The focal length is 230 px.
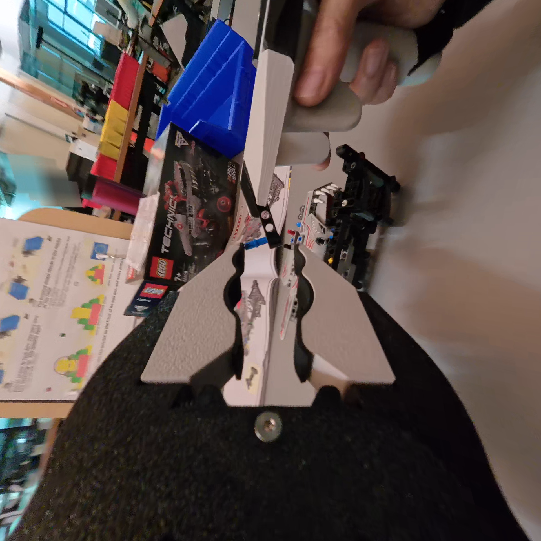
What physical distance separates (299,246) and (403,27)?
0.477 ft

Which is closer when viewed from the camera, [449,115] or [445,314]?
[445,314]

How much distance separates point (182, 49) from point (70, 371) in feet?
11.51

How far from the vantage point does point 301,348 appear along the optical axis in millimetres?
73

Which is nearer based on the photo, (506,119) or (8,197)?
(506,119)

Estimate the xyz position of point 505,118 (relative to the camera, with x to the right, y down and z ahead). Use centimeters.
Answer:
(18.7, -12.1, 18.1)

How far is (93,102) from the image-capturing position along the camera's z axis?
6.062 feet

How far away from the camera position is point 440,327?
0.18 metres

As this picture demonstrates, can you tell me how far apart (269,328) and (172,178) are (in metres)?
0.28

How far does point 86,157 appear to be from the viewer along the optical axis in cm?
189.1

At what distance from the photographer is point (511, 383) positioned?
6.02 inches

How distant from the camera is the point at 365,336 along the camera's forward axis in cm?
7.6

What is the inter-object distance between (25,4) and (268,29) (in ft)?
25.79

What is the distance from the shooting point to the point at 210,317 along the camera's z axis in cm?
8.3

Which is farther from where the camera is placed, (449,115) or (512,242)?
(449,115)

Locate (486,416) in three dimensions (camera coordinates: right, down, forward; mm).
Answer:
(151, 102, 158)

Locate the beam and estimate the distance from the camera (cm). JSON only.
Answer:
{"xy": [270, 226], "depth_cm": 14.2}

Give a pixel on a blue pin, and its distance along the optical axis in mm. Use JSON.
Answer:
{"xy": [255, 244], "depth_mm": 169}

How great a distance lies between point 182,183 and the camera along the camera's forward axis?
1.216 ft
